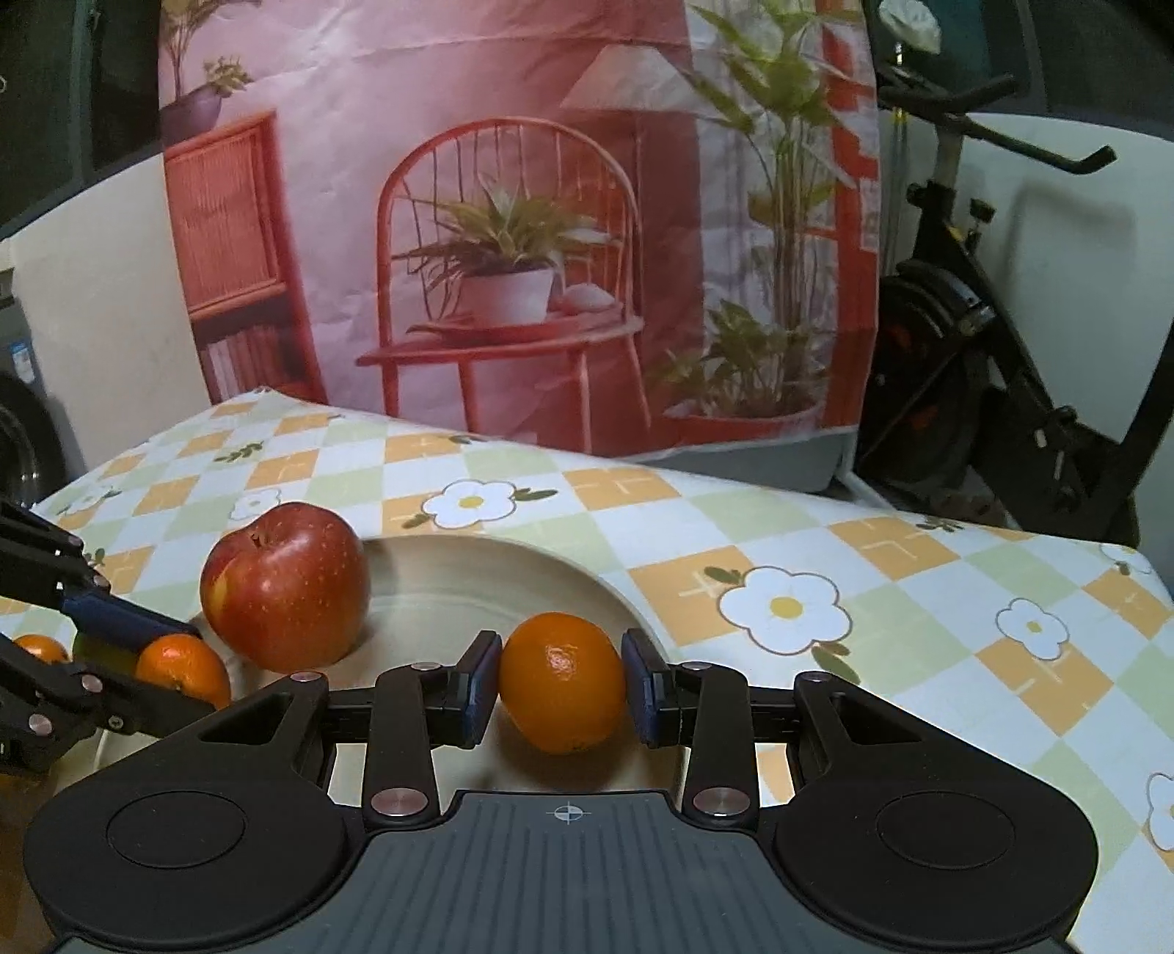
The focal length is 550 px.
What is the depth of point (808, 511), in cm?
27.3
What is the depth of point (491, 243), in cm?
74.5
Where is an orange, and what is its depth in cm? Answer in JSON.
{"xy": [560, 677], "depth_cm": 12.5}
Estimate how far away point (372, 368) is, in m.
0.804
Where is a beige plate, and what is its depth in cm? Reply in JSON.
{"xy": [438, 591], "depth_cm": 21.8}
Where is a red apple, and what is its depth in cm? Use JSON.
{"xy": [287, 581], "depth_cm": 16.1}
